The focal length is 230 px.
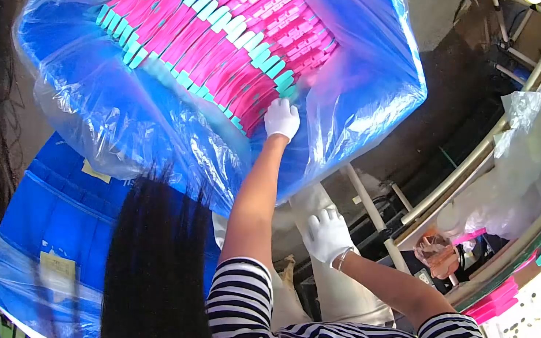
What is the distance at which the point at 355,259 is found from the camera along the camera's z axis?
0.41 m

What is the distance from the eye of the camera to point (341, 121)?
1.359 ft

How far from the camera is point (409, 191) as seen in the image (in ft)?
4.06

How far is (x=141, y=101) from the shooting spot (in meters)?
0.38

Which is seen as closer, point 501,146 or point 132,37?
point 501,146

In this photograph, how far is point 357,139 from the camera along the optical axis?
1.355 ft

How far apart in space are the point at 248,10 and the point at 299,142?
0.37 m

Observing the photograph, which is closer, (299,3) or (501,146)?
(501,146)

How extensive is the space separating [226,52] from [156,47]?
0.629 feet

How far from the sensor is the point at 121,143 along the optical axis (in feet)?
1.12

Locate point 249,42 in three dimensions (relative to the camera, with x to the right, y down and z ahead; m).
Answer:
(-0.060, -0.312, 0.502)

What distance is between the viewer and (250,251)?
0.32 metres

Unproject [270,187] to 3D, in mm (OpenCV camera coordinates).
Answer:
(0, 33, 419)

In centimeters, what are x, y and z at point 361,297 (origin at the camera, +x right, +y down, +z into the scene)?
(19.9, 30.1, 43.0)

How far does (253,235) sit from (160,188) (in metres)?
0.23

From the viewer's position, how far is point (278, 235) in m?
1.49

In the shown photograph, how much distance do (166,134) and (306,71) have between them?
39.6 cm

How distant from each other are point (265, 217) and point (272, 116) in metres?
0.28

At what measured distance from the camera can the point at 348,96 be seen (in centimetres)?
40.5

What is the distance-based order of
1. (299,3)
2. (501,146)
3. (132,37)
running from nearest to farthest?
(501,146), (132,37), (299,3)

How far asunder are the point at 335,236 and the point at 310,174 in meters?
0.15

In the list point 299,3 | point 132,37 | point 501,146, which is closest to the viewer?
point 501,146
